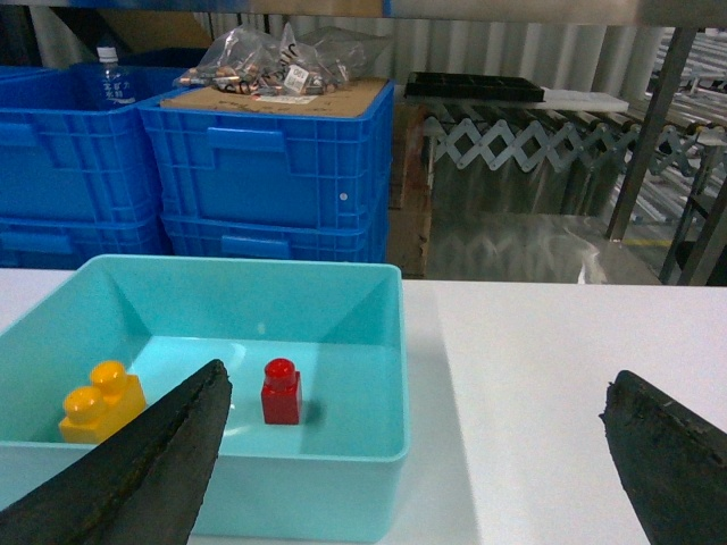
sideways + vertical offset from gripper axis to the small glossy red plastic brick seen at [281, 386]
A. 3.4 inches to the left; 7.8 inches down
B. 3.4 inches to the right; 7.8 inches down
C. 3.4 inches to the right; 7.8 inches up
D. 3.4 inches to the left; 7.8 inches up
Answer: A. 3.4 inches to the left; 7.8 inches down
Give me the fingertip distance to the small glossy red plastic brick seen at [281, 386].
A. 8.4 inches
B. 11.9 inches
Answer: B. 11.9 inches
